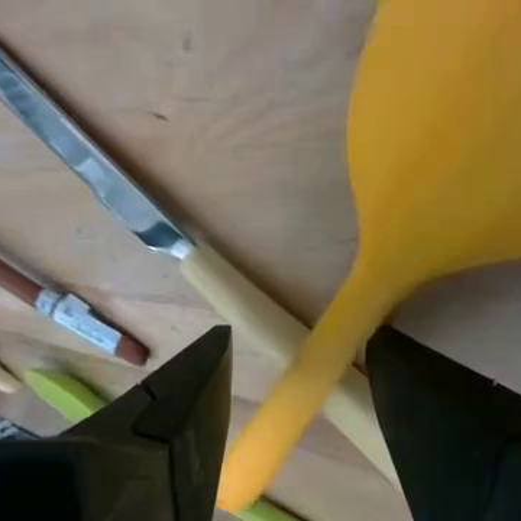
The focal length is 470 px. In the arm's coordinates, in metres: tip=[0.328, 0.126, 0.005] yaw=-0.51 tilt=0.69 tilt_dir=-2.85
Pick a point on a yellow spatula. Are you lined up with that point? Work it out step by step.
Yellow spatula: pixel (469, 188)
Where the gripper would land if lowered straight down: (299, 343)
Offset right in the image ≈ 0.021 m
Offset up in the image ≈ 0.051 m
Image right, in the arm's axes = (cos(yaw), sin(yaw)) = (cos(-0.51), sin(-0.51)) = (0.873, -0.488)
Image up, in the arm's axes = (-sin(yaw), cos(yaw)) = (0.488, 0.873)
Move = offset right · image right + offset up · image up = 0.021 · (0.873, -0.488) + 0.051 · (0.488, 0.873) = (0.043, 0.034) m
Goal = tip + move = (0.328, 0.126) + (0.043, 0.034) = (0.371, 0.160) m
Distance to move = √(0.043² + 0.034²) = 0.055 m
Lined up (within 0.02 m)? 0.055 ≥ 0.02, so no
